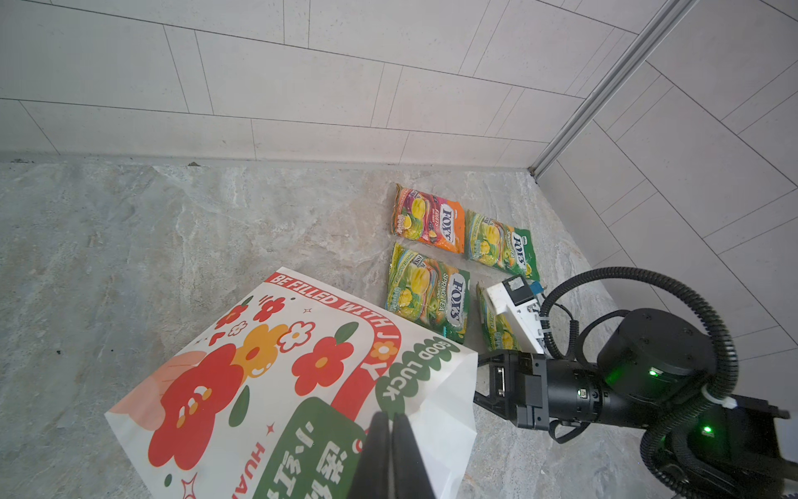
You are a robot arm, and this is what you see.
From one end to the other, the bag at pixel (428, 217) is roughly 16.1 cm.
